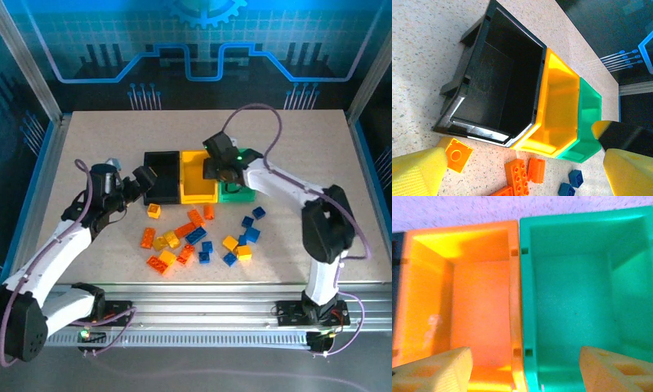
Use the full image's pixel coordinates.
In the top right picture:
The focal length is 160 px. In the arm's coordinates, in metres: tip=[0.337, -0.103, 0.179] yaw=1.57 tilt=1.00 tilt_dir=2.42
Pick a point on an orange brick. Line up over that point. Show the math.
Orange brick: pixel (457, 153)
Spot straight below the gripper: (440, 143)
Gap right in the picture ≈ 0.015 m
Gap up in the picture ≈ -0.012 m
Picture right, in the arm's axes = (cos(yaw), sin(yaw)) = (cos(1.57), sin(1.57)) = (0.001, 1.000)
Picture up, in the arm's axes = (-sin(yaw), cos(yaw)) = (-1.000, 0.001)
Move = gap right * picture right + gap up * picture up = 0.015 * (0.001, 1.000) + (-0.012) * (-1.000, 0.001) = (0.012, 0.015) m
New position = tip + move = (0.337, -0.103) + (0.012, 0.015) = (0.349, -0.088) m
Length of the move = sqrt(0.012^2 + 0.015^2) = 0.019 m
Lined up already (within 0.02 m)? 0.019 < 0.02, so yes
